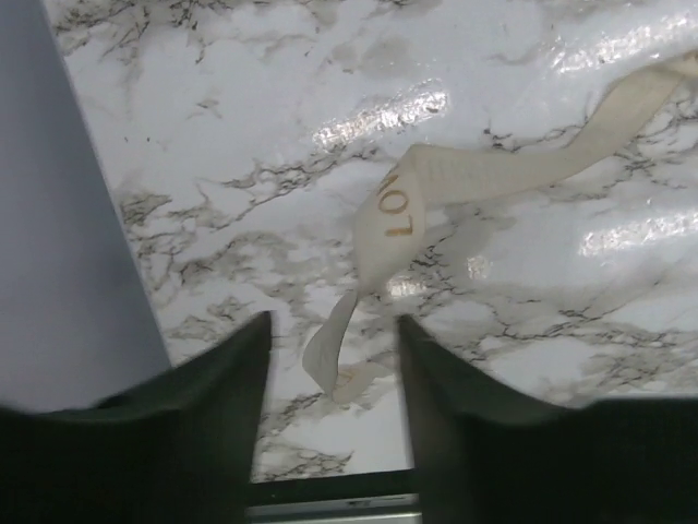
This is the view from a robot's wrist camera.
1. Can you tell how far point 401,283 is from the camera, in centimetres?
I'd say 27 cm.
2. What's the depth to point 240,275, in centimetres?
I'd say 29 cm.
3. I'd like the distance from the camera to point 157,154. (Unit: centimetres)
28 cm from the camera.
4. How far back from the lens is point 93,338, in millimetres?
It's roughly 288 mm from the lens.
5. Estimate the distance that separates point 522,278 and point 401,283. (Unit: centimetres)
7 cm or so.
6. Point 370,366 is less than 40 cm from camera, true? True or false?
true
